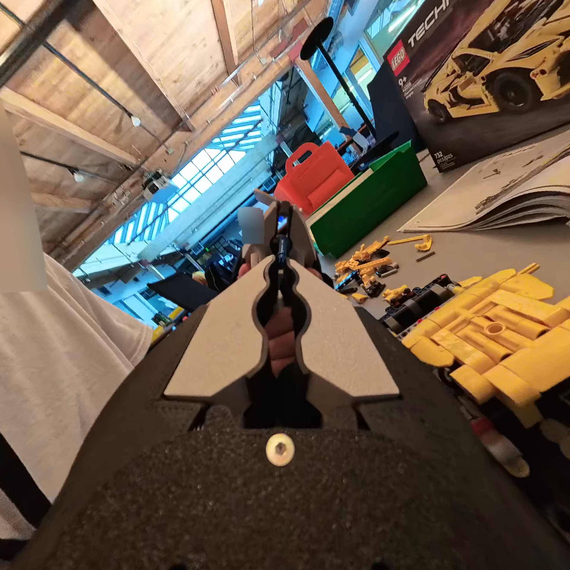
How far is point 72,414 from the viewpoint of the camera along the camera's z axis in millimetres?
271

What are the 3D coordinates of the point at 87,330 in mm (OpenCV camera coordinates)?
(-276, 64, 335)

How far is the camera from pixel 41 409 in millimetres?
250

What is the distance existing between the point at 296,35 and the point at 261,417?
6.27 m

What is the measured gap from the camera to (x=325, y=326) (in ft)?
0.28

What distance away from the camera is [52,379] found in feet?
0.90

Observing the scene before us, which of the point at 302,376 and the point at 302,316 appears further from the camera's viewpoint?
the point at 302,316

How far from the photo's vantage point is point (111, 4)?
2.30m

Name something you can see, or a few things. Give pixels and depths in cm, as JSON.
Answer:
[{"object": "small blue pin", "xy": [282, 246], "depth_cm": 14.8}, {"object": "grey bench", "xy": [481, 246], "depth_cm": 25.7}]

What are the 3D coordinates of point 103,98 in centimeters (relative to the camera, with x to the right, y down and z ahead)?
(-233.3, -239.8, 307.9)

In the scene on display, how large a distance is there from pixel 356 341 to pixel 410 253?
32.2cm

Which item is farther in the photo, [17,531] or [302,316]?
[17,531]

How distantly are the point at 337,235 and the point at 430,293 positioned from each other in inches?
13.78

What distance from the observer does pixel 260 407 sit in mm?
188

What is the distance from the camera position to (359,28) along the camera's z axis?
4587 millimetres

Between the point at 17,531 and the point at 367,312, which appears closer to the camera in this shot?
the point at 367,312

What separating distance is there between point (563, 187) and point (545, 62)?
0.27 metres

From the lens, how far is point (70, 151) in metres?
3.35
